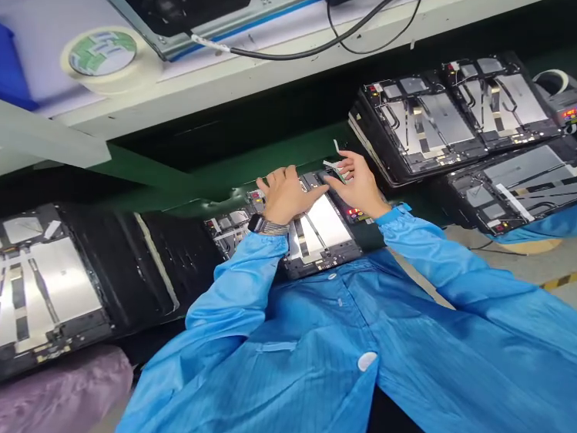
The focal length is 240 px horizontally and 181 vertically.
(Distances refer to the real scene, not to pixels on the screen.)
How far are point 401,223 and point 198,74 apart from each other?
394mm

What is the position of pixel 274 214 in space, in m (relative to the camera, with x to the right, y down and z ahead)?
(-0.021, -0.006, 0.391)

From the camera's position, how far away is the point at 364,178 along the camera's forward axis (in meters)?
0.394

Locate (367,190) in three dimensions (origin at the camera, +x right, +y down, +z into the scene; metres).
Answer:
(0.136, -0.059, 0.396)

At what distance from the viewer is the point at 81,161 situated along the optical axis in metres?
0.338

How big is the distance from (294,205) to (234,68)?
252mm

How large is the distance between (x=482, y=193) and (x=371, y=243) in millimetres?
281

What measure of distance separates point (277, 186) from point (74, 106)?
0.949ft

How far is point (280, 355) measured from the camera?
25.9 cm

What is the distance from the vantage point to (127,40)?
0.276 metres

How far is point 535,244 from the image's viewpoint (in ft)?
2.839

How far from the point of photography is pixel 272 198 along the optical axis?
0.415 meters

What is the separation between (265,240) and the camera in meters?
0.379

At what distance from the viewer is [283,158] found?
77.9cm

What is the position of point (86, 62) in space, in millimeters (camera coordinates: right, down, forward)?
(-241, -245, 294)

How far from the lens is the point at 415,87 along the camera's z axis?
1.297 feet

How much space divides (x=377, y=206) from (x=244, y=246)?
0.762ft
